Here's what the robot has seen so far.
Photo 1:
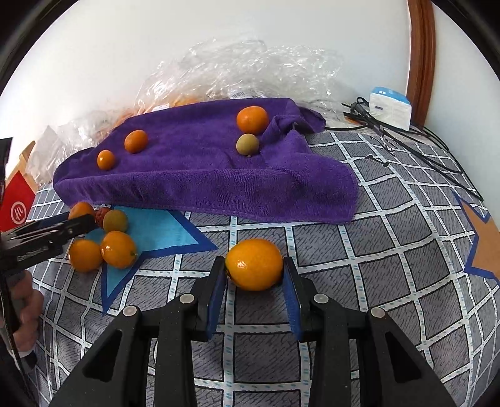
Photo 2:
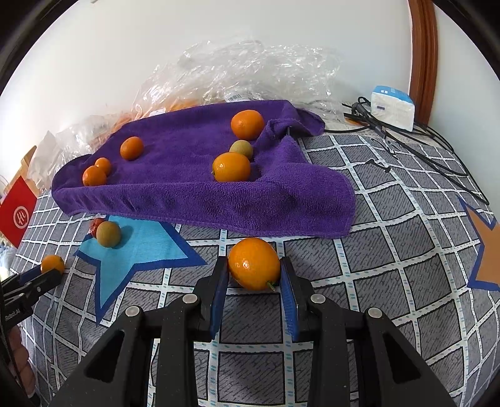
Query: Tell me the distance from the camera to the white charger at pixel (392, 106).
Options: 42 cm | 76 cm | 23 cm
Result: 23 cm
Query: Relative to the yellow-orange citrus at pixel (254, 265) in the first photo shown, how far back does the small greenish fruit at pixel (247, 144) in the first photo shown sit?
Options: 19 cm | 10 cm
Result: 10 cm
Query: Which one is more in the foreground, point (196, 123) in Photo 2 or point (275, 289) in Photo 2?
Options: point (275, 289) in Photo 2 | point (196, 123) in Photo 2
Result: point (275, 289) in Photo 2
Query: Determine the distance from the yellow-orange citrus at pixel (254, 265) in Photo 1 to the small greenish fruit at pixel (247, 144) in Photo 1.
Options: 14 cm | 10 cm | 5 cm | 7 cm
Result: 14 cm
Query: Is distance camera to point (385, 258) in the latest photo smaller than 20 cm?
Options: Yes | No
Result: Yes
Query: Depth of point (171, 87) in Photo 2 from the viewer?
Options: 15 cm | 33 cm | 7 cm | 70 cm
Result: 33 cm
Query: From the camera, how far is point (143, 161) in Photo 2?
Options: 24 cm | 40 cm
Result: 24 cm
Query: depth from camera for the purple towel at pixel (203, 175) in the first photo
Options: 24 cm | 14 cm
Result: 14 cm
